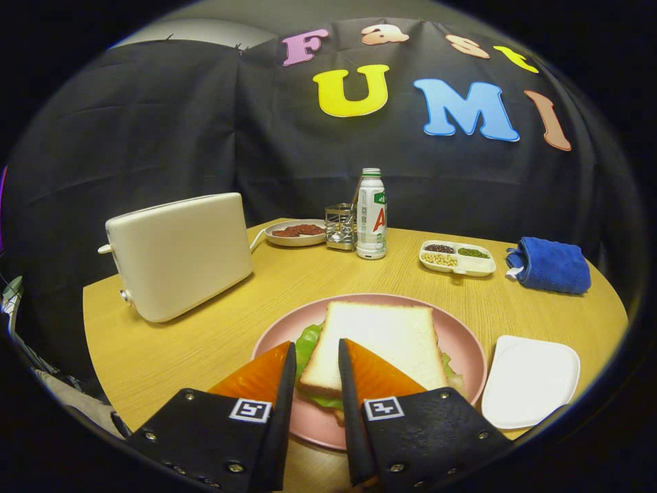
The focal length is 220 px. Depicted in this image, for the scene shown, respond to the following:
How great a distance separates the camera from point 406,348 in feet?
0.485

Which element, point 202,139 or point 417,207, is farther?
point 202,139

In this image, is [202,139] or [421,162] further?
[202,139]

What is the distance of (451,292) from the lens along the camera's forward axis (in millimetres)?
311

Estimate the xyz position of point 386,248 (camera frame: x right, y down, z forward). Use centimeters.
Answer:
(12.5, 0.4, 47.4)

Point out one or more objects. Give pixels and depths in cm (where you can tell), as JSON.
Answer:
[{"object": "toaster", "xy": [180, 253], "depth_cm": 25.2}, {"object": "desk", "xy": [183, 342], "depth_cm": 20.9}, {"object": "round pink plate", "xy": [467, 356], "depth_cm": 15.5}, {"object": "white tray", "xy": [529, 380]}, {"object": "leafy greens", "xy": [306, 342]}]

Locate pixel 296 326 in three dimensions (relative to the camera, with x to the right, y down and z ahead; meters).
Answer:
(-0.033, 0.097, 0.222)

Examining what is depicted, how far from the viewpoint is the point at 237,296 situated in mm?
321

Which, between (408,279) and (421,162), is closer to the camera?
(408,279)

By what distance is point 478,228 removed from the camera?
2.090 ft

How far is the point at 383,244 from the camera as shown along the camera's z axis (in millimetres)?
461

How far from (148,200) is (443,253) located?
0.993 metres

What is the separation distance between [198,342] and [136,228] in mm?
175

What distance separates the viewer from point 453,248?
45.6 centimetres

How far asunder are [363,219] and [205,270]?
1.012 feet

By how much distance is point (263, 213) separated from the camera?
100.3 cm

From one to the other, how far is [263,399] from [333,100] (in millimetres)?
985

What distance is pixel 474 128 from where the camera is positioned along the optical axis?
1.743 ft
